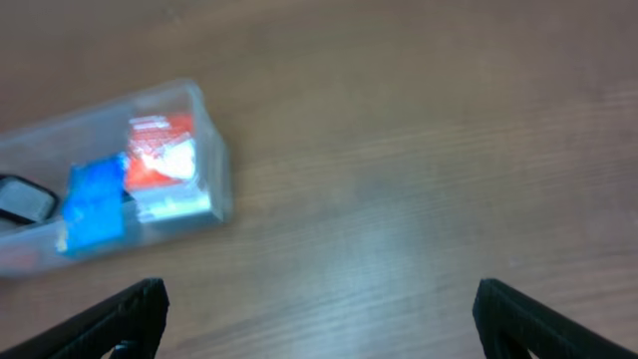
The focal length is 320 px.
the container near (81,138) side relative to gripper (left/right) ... left
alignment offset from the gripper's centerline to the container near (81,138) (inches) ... 11.1 left, 1.8 down
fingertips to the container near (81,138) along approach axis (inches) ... 11.6
